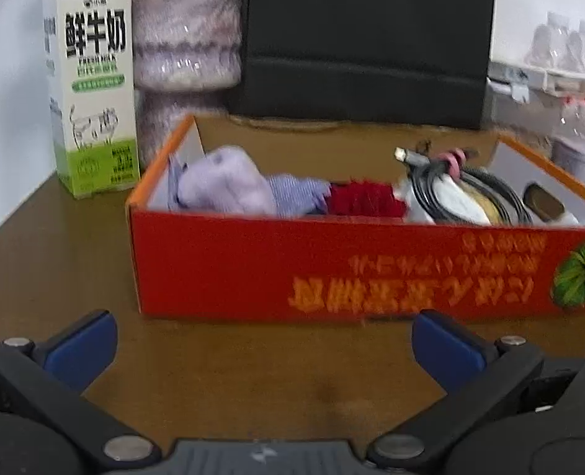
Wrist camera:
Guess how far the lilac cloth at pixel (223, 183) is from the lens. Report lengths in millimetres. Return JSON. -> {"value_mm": 260}
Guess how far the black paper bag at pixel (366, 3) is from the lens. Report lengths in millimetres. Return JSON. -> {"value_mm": 404}
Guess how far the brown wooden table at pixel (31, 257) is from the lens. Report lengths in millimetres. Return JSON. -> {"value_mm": 306}
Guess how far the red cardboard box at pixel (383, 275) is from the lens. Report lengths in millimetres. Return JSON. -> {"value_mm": 250}
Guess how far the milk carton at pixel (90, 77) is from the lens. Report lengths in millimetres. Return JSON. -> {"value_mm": 364}
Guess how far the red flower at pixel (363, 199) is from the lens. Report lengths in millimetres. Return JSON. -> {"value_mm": 299}
